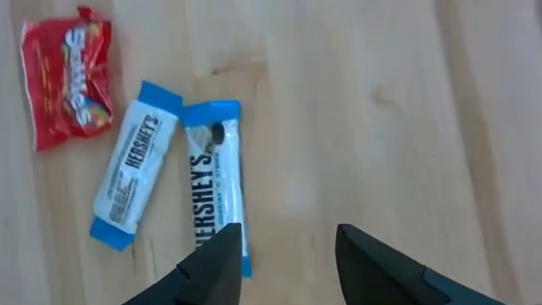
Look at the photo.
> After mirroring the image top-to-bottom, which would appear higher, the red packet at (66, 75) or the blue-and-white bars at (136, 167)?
the blue-and-white bars
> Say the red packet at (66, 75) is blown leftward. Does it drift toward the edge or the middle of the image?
the edge
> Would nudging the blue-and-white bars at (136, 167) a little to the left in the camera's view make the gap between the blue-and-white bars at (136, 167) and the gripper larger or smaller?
larger
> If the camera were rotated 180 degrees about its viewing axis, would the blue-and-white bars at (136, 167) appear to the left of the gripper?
no
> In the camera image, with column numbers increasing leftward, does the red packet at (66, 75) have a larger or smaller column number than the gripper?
larger
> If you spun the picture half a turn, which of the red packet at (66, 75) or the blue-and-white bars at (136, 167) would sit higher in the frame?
the blue-and-white bars
